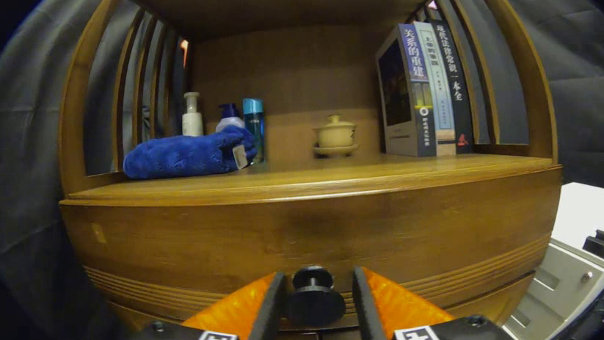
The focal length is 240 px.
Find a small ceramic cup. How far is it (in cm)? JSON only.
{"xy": [335, 135], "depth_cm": 42.8}
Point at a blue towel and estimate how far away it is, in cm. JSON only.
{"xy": [172, 157], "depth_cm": 26.3}
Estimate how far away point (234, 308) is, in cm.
9.7
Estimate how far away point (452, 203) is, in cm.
16.5
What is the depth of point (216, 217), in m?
0.159
